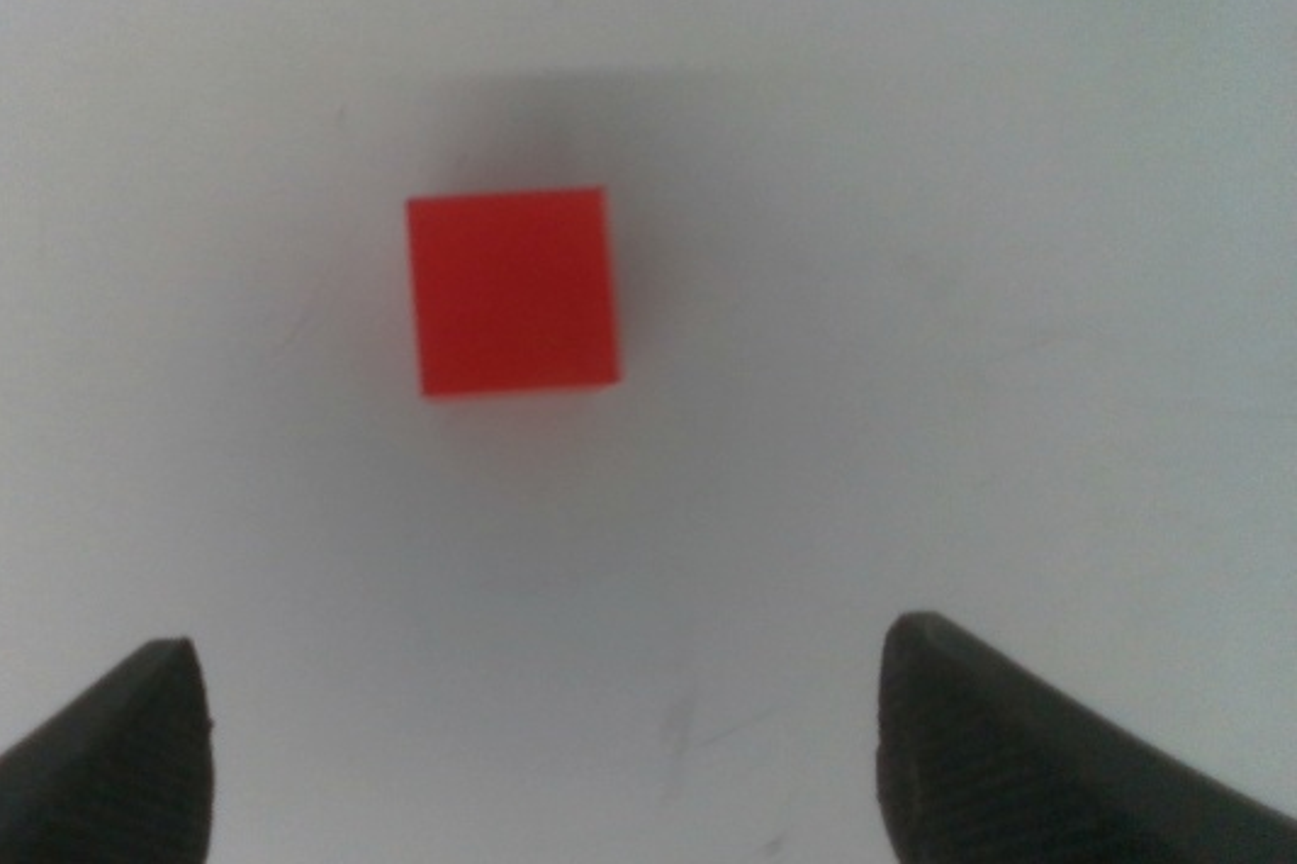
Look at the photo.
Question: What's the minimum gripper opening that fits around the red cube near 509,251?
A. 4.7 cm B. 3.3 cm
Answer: A

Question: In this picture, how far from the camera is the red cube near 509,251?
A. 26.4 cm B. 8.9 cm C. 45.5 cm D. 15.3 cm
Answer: A

